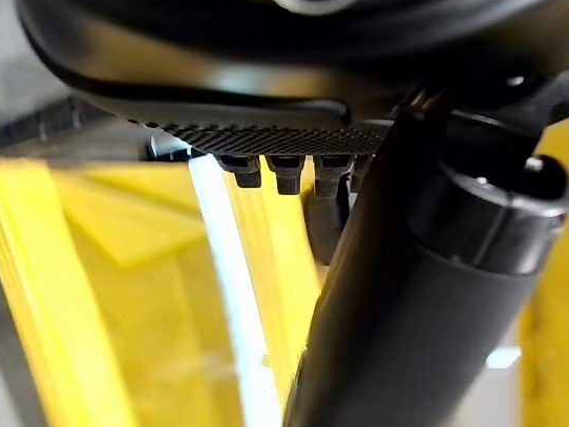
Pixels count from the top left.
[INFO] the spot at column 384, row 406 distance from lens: 8.2 cm.
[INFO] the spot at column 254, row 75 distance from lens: 5.7 cm.
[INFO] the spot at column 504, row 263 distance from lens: 6.0 cm.
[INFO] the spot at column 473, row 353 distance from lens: 7.0 cm.
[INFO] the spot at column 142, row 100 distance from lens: 6.4 cm.
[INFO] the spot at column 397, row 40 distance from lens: 5.0 cm.
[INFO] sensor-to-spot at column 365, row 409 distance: 8.3 cm.
